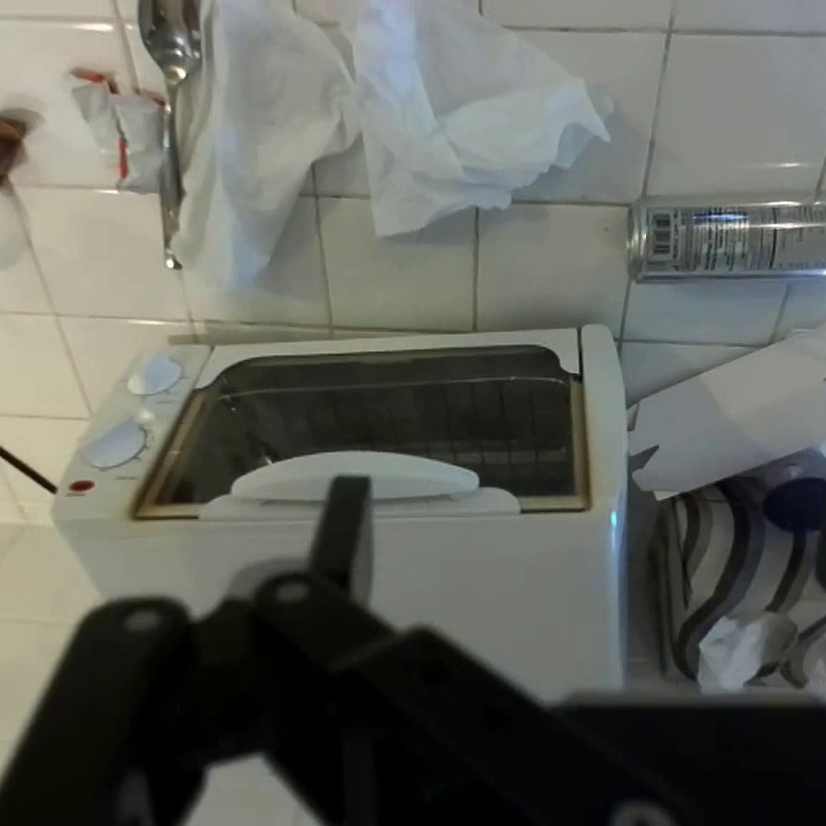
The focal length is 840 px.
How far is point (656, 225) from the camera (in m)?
0.544
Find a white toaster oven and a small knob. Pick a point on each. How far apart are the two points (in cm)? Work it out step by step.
White toaster oven: pixel (467, 417), depth ≈ 61.8 cm
Small knob: pixel (110, 451), depth ≈ 56.3 cm
Difference across the image ≈ 24.1 cm
Depth difference = 61.8 - 56.3 = 5.5 cm
Total distance = sqrt(difference across the image^2 + depth difference^2) = sqrt(24.1^2 + 5.5^2) = 24.7 cm
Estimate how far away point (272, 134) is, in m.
0.554
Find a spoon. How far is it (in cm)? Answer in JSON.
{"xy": [187, 47], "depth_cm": 52.0}
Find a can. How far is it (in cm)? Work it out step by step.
Location: (738, 239)
Edge pixels: (761, 196), (761, 279)
Size in pixels = 279 - 196 = 83 px
Actual size ≈ 5.3 cm
Distance = focal length * actual size / size in pixels = 840 * 5.3 / 83 = 53.6 cm
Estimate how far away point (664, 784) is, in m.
0.076
